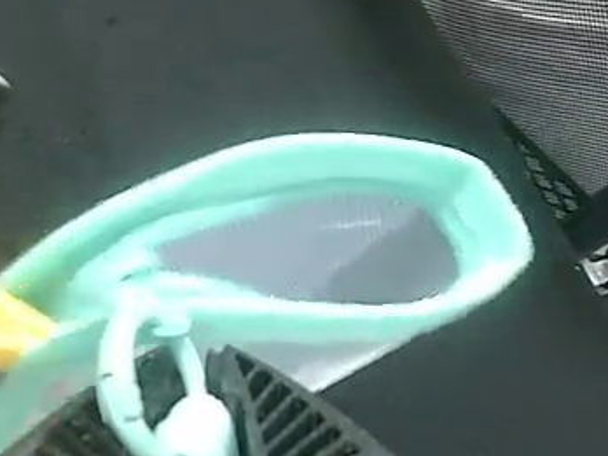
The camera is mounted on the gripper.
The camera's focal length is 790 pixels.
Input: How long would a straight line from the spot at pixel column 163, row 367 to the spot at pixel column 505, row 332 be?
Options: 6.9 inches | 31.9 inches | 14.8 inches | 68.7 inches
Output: 14.8 inches
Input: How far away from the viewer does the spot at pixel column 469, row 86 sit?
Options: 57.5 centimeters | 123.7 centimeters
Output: 57.5 centimeters
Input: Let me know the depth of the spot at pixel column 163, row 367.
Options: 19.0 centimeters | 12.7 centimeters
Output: 12.7 centimeters
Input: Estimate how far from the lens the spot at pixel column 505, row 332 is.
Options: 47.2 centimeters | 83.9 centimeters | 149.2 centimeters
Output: 47.2 centimeters
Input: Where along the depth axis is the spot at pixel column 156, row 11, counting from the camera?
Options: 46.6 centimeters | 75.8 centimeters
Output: 46.6 centimeters
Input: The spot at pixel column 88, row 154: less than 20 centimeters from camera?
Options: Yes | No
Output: No
